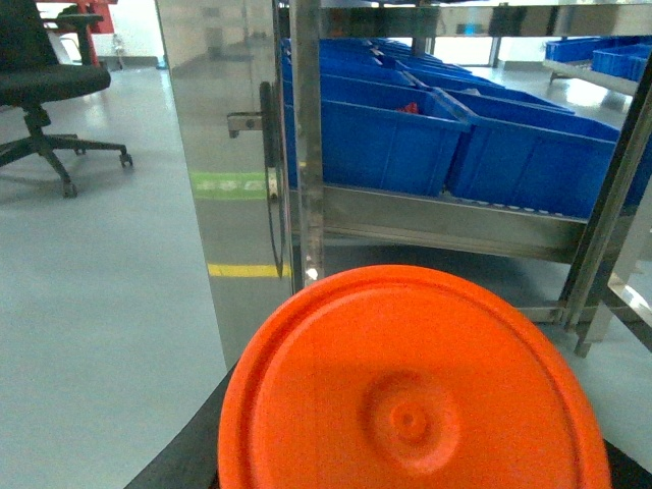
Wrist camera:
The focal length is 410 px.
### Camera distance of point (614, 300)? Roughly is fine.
30 in

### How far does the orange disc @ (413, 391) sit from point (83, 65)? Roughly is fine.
82 in

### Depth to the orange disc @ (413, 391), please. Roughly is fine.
3 in

